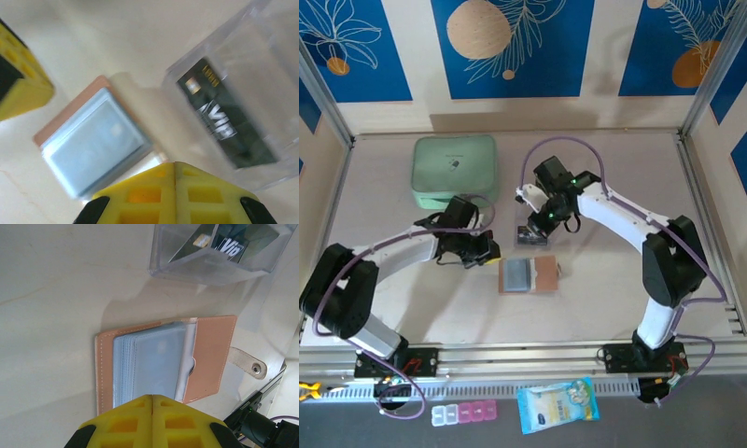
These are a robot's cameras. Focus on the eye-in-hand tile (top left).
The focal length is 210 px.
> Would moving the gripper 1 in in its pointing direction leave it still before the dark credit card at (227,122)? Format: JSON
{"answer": true}
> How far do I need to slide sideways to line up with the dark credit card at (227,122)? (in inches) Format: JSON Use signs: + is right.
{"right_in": 1.5}
